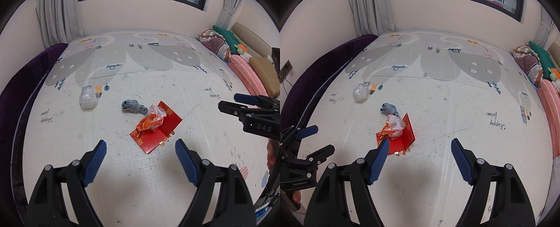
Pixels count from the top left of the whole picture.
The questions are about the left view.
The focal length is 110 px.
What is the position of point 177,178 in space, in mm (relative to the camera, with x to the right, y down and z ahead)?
(108, 193, 261)

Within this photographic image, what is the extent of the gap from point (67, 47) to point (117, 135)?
103.1 centimetres

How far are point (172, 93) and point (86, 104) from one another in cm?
33.1

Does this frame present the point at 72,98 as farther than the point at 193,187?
Yes

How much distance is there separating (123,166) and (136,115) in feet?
0.56

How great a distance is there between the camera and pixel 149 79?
17.66 inches

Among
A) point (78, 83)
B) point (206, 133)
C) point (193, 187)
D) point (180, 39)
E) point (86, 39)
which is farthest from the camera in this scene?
point (180, 39)

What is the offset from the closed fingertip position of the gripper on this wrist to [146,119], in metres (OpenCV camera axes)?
(0.017, -0.019, 0.163)

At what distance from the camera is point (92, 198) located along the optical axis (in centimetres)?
20.8

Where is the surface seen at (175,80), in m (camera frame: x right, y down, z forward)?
(0.162, -0.152, 0.462)

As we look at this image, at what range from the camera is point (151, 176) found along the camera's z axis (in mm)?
264

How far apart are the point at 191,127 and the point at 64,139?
44.5 centimetres

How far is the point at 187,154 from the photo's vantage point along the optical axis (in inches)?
3.29

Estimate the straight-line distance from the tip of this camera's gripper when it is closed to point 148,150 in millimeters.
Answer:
187

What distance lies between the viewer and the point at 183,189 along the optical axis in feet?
0.79

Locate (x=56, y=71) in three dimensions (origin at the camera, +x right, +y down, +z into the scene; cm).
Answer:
(-55.6, -27.8, 50.2)

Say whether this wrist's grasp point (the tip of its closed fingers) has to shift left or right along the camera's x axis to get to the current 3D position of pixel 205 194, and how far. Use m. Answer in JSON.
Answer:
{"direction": "right", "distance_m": 0.040}

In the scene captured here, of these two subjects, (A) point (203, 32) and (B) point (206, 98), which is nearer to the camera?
(B) point (206, 98)

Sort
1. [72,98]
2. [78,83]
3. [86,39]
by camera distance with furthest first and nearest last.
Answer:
1. [86,39]
2. [78,83]
3. [72,98]

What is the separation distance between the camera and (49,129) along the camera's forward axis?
0.30 m

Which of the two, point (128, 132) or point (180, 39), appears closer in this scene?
point (128, 132)

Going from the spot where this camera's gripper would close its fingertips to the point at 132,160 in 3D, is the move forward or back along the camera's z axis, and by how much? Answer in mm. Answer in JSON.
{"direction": "forward", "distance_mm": 153}

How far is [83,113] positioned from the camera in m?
0.34

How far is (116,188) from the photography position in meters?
0.24

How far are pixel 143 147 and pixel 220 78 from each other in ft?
2.21

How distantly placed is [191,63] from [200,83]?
0.20 m

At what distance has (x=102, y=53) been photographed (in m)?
0.57
